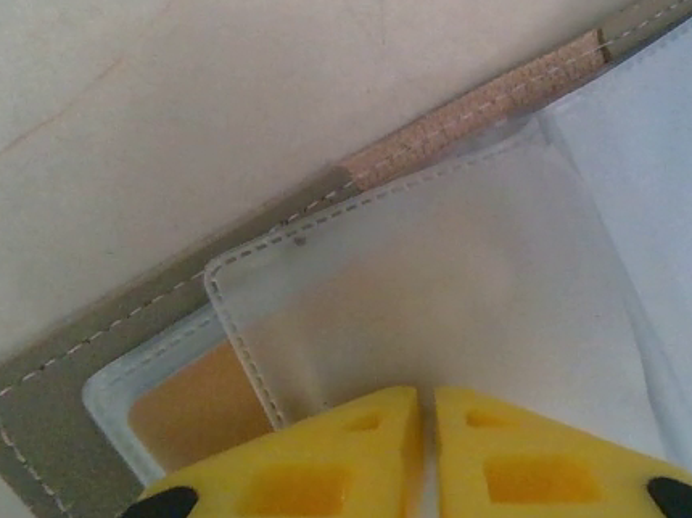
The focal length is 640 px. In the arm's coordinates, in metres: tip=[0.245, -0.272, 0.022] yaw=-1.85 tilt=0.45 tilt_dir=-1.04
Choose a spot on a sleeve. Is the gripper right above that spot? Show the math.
Sleeve: pixel (443, 282)
Where the gripper would land: (404, 393)
Gap right in the picture ~ 0.005 m
Gap up in the picture ~ 0.019 m
Picture right, in the arm's axes = (cos(yaw), sin(yaw)) = (cos(-1.85), sin(-1.85)) = (-0.276, -0.961)
Picture up, in the arm's axes = (-sin(yaw), cos(yaw)) = (0.961, -0.276)
Move = gap right * picture right + gap up * picture up = 0.005 * (-0.276, -0.961) + 0.019 * (0.961, -0.276) = (0.017, -0.010) m
New position = tip + move = (0.245, -0.272) + (0.017, -0.010) = (0.262, -0.282) m
Distance to move = sqrt(0.017**2 + (-0.010)**2) = 0.01972 m
Lined up (within 0.02 m)? 0.01972 < 0.02, so yes
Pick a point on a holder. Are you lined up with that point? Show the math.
Holder: pixel (32, 433)
Where the gripper would land: (404, 393)
Gap right in the picture ~ -0.053 m
Gap up in the picture ~ 0.001 m
Picture right, in the arm's axes = (cos(yaw), sin(yaw)) = (cos(-1.85), sin(-1.85)) = (-0.276, -0.961)
Picture up, in the arm's axes = (-sin(yaw), cos(yaw)) = (0.961, -0.276)
Move = gap right * picture right + gap up * picture up = -0.053 * (-0.276, -0.961) + 0.001 * (0.961, -0.276) = (0.016, 0.051) m
New position = tip + move = (0.245, -0.272) + (0.016, 0.051) = (0.261, -0.221) m
Distance to move = sqrt(0.016**2 + 0.051**2) = 0.053 m
Lined up (within 0.02 m)? 0.053 >= 0.02, so no
